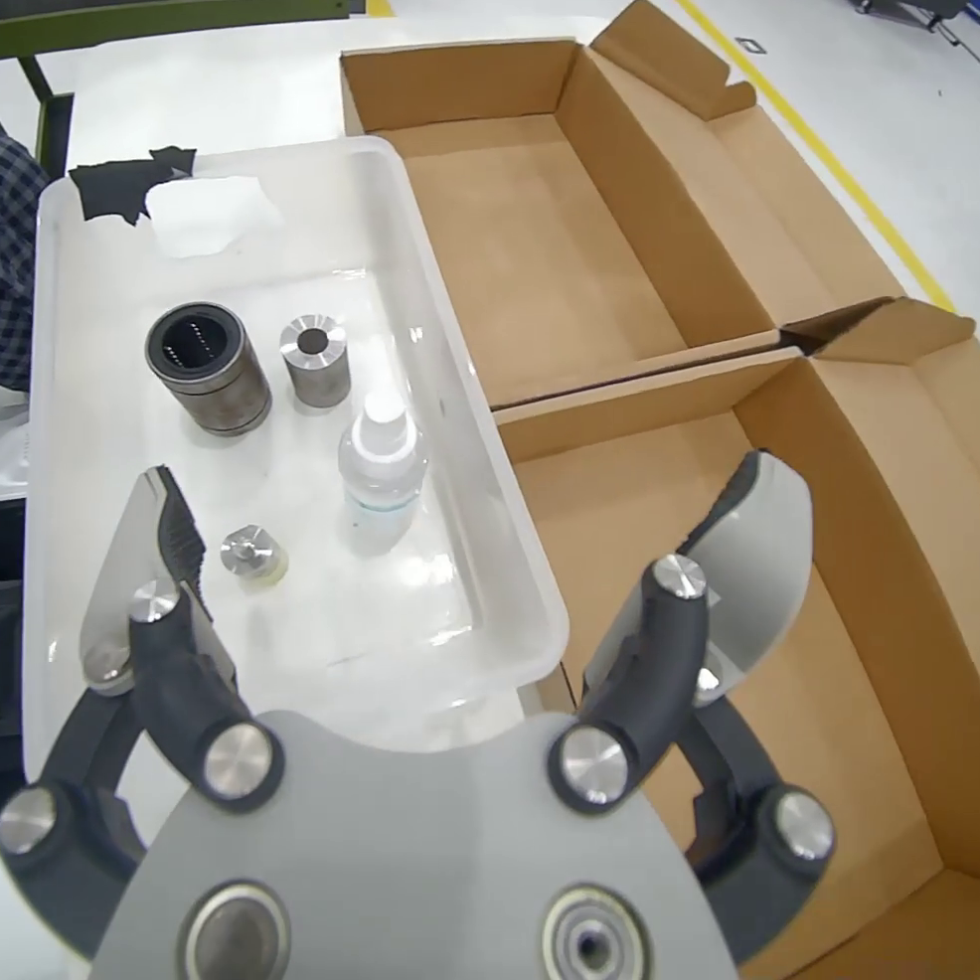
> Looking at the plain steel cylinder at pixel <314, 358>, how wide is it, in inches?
1.4
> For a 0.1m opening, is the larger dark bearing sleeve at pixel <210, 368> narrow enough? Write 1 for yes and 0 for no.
1
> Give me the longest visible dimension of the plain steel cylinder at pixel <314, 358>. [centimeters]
5.8
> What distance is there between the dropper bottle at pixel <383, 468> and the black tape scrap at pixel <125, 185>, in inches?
8.9
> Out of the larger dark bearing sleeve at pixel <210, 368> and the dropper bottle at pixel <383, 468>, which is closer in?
dropper bottle
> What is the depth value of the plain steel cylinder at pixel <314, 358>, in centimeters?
27.4
